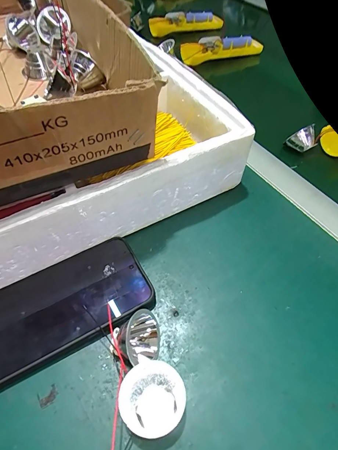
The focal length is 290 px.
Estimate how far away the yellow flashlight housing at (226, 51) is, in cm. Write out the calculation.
Opposite edges: (180, 57), (261, 43)
Real size ≈ 15.6 cm
Apparent size = √((261 − 180)² + (57 − 43)²) = 82 px
Distance = focal length × real size / apparent size = 290 × 15.6 / 82 = 55.2 cm
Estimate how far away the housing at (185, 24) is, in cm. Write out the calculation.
Opposite edges: (148, 28), (220, 17)
Real size ≈ 15.7 cm
Apparent size = √((220 − 148)² + (28 − 17)²) = 73 px
Distance = focal length × real size / apparent size = 290 × 15.7 / 73 = 62.4 cm
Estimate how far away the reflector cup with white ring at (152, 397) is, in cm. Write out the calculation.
Opposite edges: (143, 356), (143, 439)
Real size ≈ 6.0 cm
Apparent size = 439 − 356 = 83 px
Distance = focal length × real size / apparent size = 290 × 6.0 / 83 = 21.0 cm
